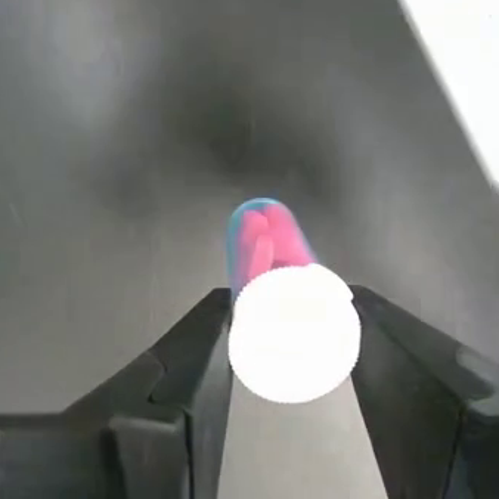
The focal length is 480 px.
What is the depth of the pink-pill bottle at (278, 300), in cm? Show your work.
Real size ≈ 2.2 cm
Opposite edges: (233, 301), (352, 300)
Apparent size = √((352 - 233)² + (301 - 300)²) = 119 px
Distance from the camera = focal length × real size / apparent size = 480 × 2.2 / 119 = 8.9 cm
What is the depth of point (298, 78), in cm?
18.7
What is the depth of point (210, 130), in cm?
19.0
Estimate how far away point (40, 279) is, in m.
0.200
